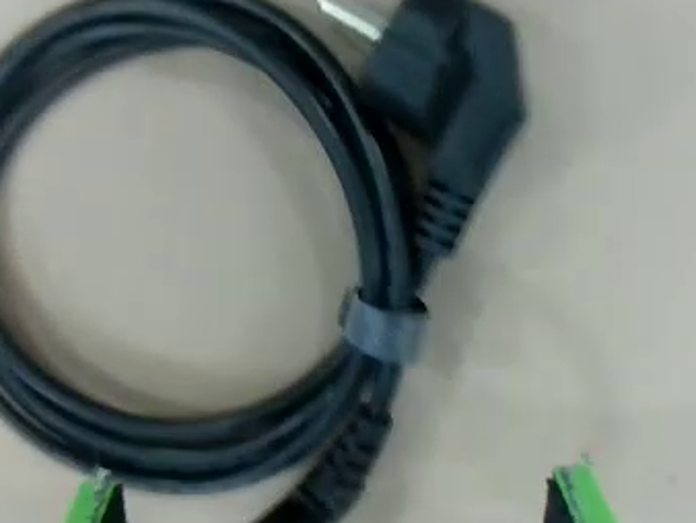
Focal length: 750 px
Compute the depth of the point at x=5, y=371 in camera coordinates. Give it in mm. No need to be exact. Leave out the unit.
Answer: 212
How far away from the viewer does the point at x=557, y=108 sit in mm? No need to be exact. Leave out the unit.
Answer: 192
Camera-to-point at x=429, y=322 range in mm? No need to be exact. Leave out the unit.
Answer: 206
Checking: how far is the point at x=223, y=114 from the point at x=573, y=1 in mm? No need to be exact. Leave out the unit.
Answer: 101
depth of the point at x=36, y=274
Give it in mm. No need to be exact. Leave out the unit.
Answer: 218
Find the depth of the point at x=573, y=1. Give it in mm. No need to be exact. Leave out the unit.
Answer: 186
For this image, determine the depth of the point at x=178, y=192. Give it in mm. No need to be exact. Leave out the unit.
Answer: 208
